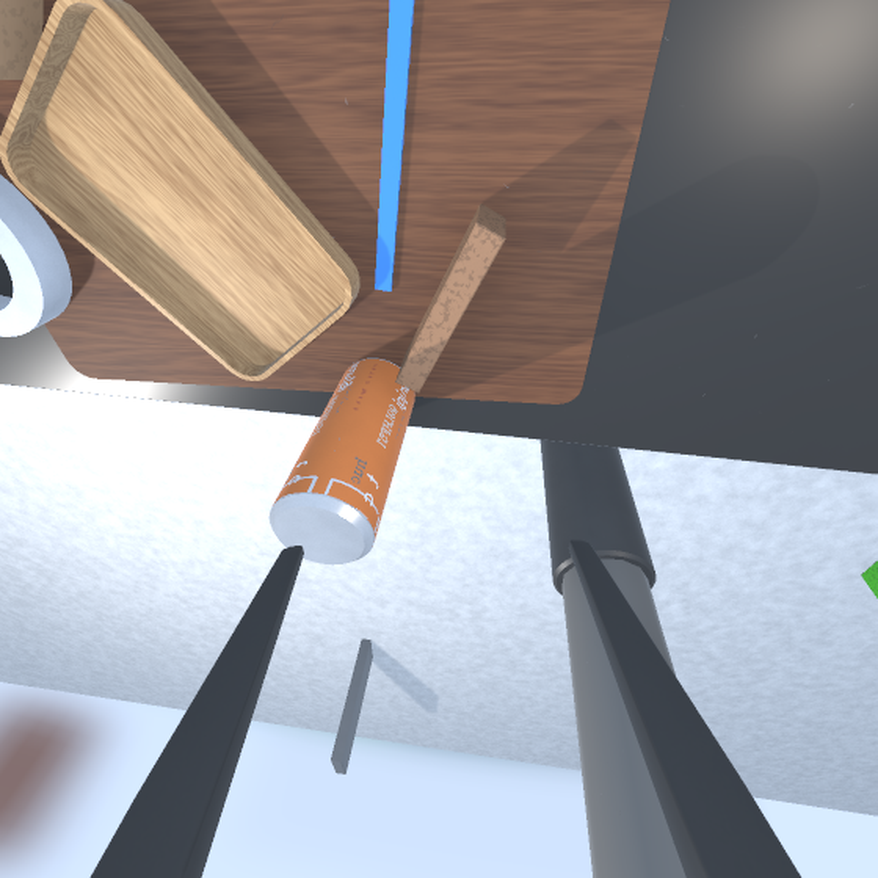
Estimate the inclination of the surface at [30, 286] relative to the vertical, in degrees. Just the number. 89
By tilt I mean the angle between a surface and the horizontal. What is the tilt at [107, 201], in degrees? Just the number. 0
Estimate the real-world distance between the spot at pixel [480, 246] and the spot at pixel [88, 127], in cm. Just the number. 21.6
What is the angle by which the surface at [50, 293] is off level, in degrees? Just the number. 89
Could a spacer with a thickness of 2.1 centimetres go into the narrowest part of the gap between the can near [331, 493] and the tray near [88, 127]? yes
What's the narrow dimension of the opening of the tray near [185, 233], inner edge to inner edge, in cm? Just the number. 10.7
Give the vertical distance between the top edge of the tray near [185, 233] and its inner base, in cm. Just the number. 1.5
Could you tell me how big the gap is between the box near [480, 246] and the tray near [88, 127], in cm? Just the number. 4.3
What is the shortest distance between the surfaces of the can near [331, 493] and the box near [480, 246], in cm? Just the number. 1.1
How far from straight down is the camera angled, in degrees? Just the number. 40
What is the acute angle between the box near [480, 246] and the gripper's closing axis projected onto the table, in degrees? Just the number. 63
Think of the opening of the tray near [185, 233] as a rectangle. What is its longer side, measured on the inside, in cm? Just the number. 16.5
